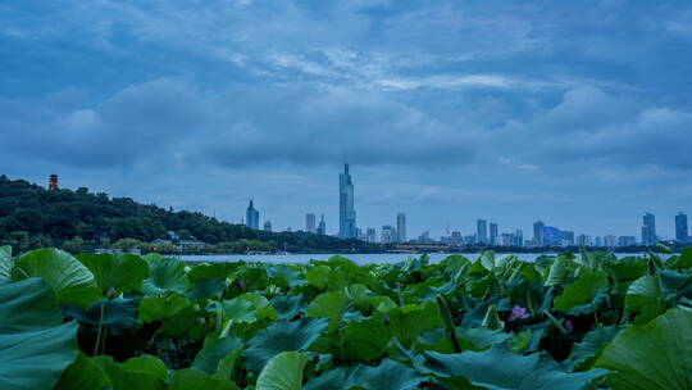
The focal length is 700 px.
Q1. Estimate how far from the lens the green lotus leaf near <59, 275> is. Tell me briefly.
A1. Roughly 382cm from the viewpoint.

